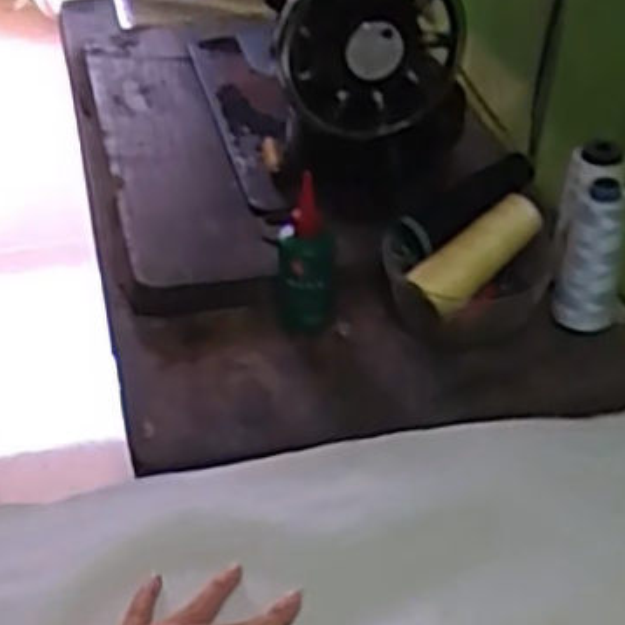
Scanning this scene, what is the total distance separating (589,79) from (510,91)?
0.23m

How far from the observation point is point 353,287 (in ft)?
2.67

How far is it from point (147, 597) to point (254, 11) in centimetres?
73.3

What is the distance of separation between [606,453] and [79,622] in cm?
32.3

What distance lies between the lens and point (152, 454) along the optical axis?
70.6 cm

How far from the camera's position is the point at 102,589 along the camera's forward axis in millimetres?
583

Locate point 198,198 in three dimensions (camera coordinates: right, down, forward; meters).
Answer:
(-0.094, -0.094, 0.886)

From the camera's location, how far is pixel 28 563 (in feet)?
1.99

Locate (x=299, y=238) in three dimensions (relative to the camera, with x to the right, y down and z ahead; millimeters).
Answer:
(-9, -52, 758)

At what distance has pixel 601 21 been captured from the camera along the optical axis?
86.4cm

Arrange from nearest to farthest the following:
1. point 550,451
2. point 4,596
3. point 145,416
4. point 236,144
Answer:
point 4,596, point 550,451, point 145,416, point 236,144

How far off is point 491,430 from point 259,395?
16.5 centimetres

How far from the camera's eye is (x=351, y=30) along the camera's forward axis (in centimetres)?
76.1

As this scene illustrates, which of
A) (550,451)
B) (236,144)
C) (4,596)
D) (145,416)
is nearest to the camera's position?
(4,596)

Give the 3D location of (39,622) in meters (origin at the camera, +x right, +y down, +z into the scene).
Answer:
(-0.152, 0.172, 0.580)

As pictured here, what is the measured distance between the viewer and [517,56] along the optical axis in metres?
1.20

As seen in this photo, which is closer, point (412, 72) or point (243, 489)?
point (243, 489)

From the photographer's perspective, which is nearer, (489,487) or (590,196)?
(489,487)

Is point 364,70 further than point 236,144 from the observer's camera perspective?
No

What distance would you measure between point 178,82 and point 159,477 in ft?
1.83

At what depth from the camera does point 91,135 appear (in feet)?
3.48

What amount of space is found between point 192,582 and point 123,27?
2.486ft

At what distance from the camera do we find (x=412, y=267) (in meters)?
0.76
